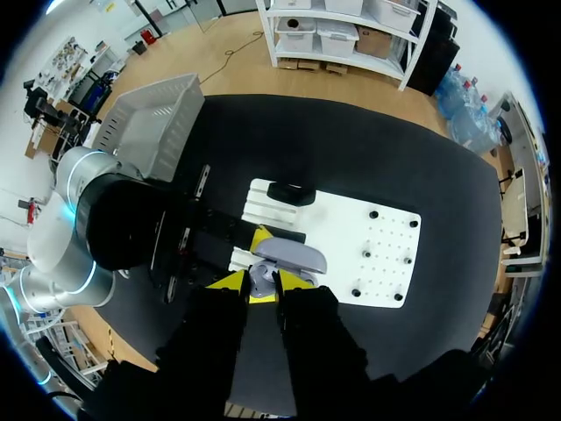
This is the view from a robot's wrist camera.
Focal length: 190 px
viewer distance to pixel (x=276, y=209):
280 mm.
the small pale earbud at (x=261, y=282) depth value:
112 mm.
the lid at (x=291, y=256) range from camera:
114 mm.
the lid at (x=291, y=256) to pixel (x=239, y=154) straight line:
246 mm.
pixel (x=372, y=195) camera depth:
265 mm.
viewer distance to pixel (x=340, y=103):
310 mm.
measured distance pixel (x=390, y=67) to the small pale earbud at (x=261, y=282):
1777 mm.
